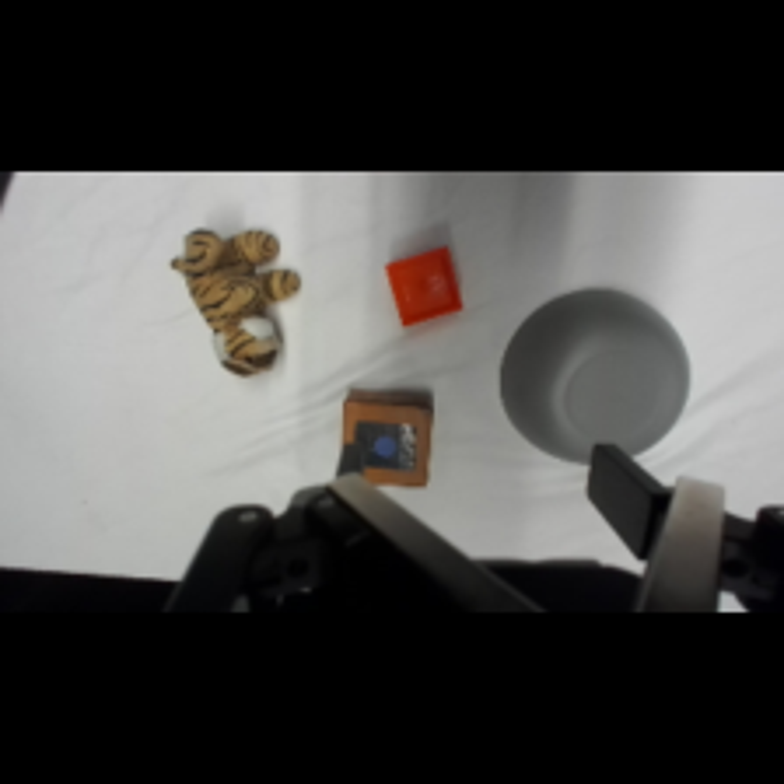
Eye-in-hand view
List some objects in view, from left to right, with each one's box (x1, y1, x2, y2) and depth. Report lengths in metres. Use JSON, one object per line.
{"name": "tiger plush toy", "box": [172, 231, 301, 374], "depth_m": 0.374}
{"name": "brown box", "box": [343, 392, 434, 486], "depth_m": 0.419}
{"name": "red square container", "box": [385, 248, 462, 326], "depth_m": 0.370}
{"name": "gray bowl", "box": [500, 290, 690, 462], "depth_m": 0.366}

